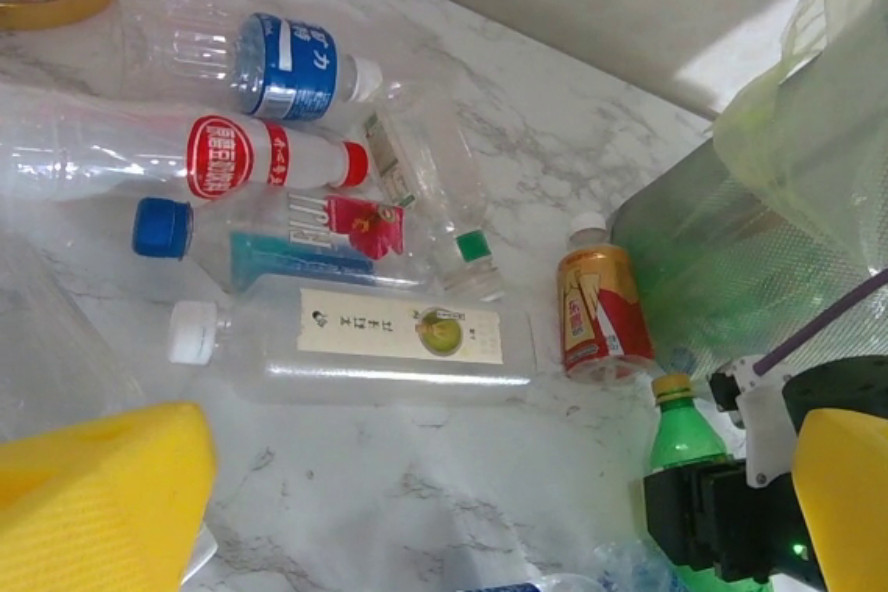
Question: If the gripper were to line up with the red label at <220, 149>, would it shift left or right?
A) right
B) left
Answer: B)

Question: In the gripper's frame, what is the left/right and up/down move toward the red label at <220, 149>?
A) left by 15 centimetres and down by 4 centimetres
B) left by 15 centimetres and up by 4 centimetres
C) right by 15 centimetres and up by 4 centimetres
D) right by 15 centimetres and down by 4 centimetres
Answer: A)

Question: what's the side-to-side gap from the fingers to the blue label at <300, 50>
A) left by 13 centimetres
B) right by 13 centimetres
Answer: A)

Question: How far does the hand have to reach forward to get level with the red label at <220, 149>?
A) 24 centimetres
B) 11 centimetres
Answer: A)

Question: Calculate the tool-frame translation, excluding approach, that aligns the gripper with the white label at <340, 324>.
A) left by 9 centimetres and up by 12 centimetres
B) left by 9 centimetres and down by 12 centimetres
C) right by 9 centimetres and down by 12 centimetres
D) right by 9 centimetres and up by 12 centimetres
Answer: B)

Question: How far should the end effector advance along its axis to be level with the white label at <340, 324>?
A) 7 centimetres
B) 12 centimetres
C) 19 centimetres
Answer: C)

